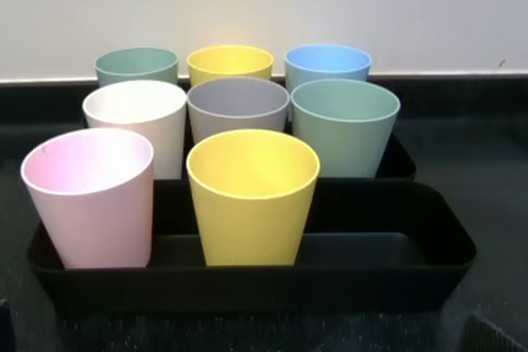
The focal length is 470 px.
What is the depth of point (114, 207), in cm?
25.2
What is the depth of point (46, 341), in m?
0.269
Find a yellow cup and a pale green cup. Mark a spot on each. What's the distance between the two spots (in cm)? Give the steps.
Yellow cup: pixel (254, 166), depth ≈ 29.5 cm
Pale green cup: pixel (346, 108), depth ≈ 35.7 cm
Gap in the image plane ≈ 9.0 cm
Depth gap = 35.7 − 29.5 = 6.2 cm
Distance = √(gap in the image plane² + depth gap²) = √(9.0² + 6.2²) = 10.9 cm
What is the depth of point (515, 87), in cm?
47.0
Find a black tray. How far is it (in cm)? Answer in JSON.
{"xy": [385, 254], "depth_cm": 32.2}
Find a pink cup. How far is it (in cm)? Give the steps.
Position in the image: (87, 168)
Edge pixels: (88, 130), (88, 267)
Size in pixels = 267 − 130 = 137 px
Real size ≈ 8.2 cm
Distance = focal length × real size ÷ size in pixels = 470 × 8.2 ÷ 137 = 28.1 cm
